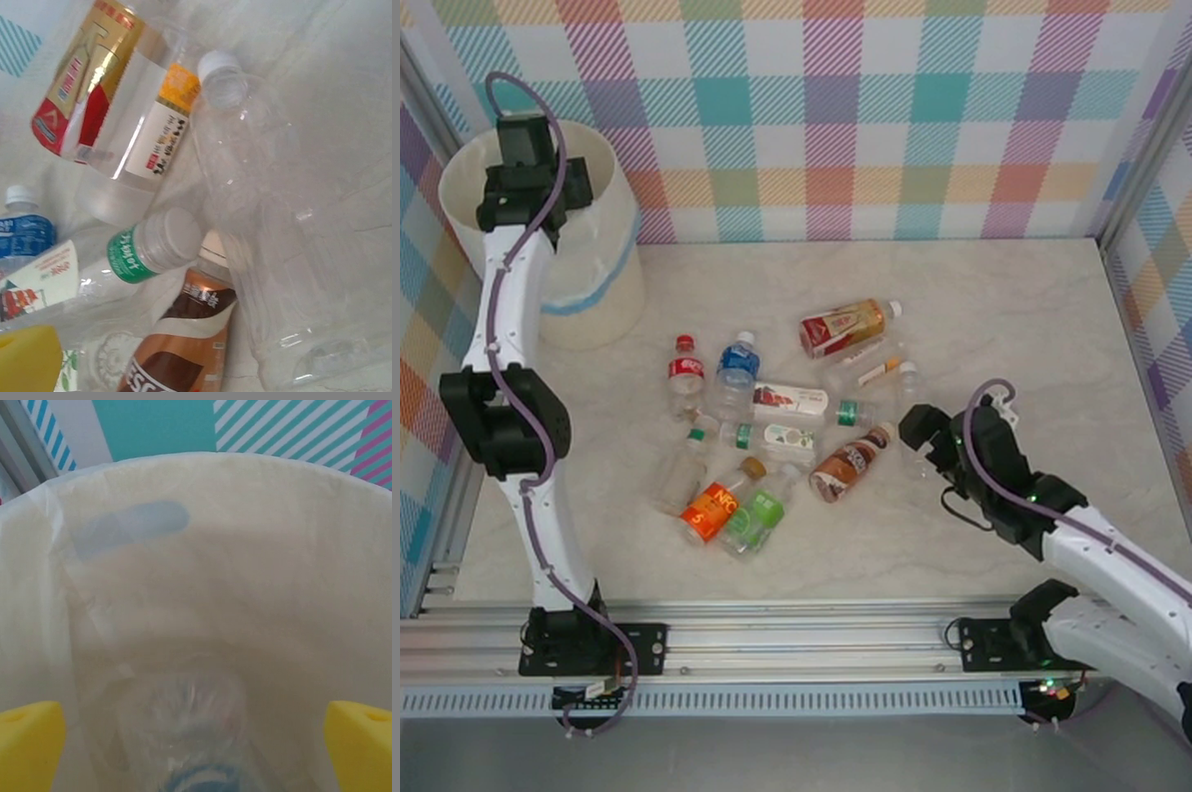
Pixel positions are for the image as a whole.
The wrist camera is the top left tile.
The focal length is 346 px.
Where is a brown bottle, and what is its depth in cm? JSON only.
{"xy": [168, 369], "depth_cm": 19.0}
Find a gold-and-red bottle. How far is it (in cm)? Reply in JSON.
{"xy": [80, 78], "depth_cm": 28.5}
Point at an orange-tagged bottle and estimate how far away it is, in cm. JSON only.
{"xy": [158, 132], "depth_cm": 25.1}
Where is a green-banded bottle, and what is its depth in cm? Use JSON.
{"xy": [123, 255], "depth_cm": 23.3}
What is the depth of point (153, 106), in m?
0.24
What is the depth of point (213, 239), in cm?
21.0
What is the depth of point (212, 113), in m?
0.27
